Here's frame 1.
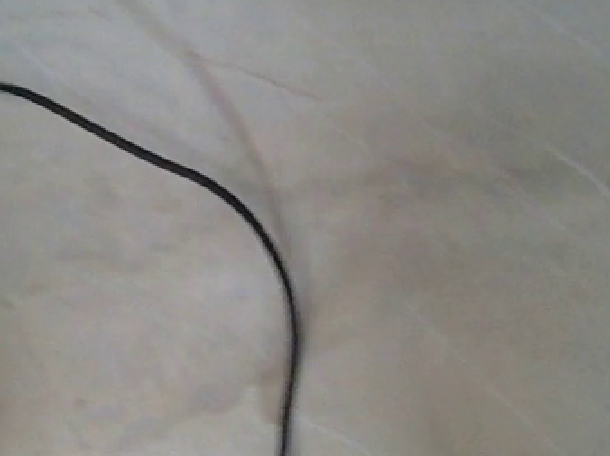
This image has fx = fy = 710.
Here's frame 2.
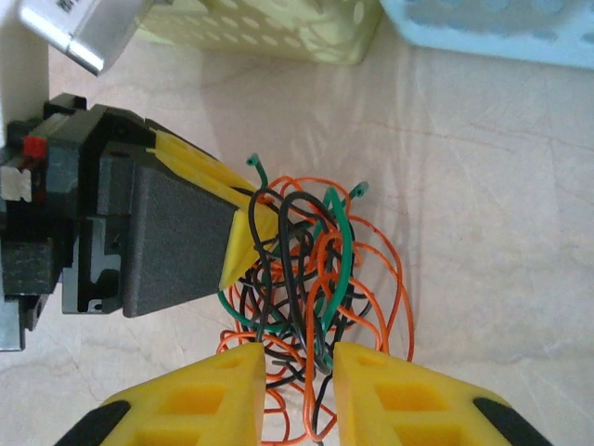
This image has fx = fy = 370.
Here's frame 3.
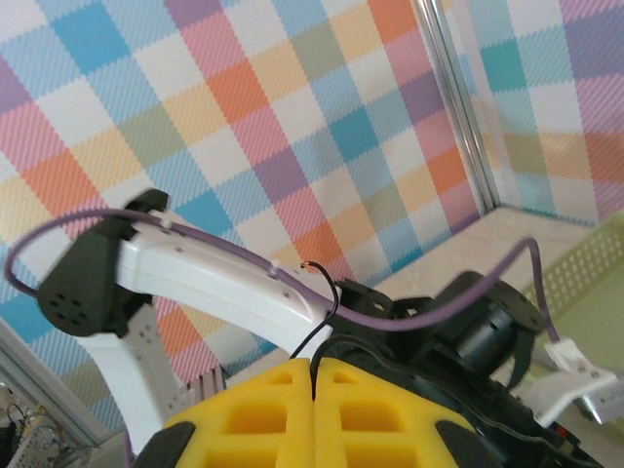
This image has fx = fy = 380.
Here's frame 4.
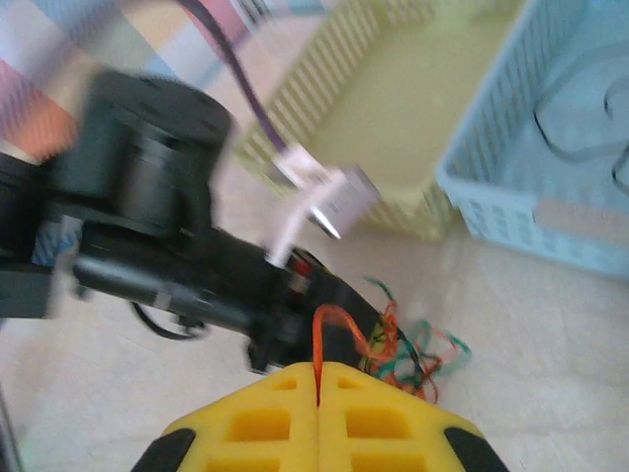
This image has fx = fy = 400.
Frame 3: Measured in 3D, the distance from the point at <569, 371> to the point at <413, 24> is 710 mm.
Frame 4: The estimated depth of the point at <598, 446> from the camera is 216 mm.
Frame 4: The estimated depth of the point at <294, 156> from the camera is 264 mm.
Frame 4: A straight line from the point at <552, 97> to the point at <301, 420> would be 375 mm long.
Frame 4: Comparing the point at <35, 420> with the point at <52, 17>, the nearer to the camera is the point at <35, 420>.
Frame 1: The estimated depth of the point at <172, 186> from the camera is 134 mm.
